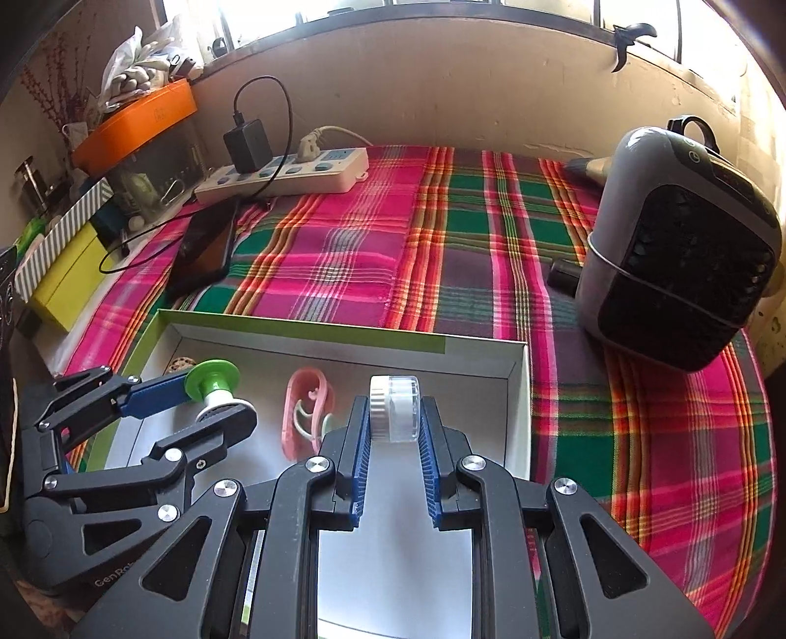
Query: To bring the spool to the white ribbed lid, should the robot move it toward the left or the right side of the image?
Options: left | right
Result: right
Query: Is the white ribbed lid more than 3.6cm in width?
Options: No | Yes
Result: No
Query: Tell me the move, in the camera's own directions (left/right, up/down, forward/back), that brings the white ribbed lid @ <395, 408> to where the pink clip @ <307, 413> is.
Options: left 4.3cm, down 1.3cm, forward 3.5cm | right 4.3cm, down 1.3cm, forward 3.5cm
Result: left 4.3cm, down 1.3cm, forward 3.5cm
